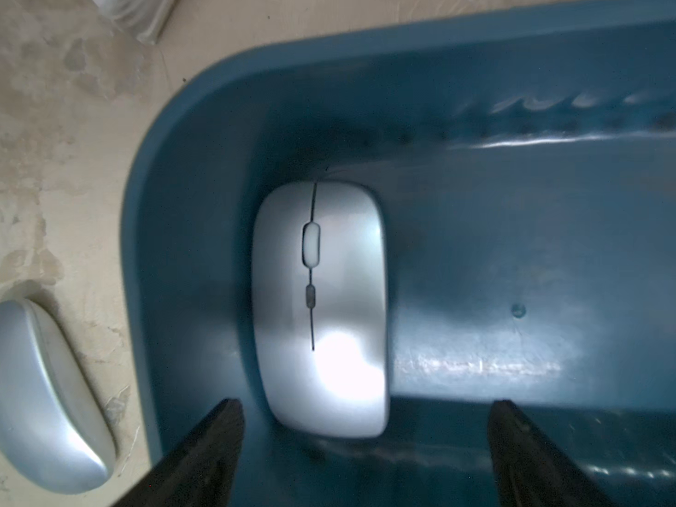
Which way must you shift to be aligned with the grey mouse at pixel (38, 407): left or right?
left
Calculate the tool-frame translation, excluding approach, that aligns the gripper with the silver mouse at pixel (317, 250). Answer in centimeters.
left: 1.9, up: 3.3
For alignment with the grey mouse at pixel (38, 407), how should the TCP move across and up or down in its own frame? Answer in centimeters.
left: 16.5, down: 5.2
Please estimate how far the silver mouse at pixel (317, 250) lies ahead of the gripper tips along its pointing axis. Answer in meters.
0.038
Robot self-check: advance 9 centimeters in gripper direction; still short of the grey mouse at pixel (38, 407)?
No.
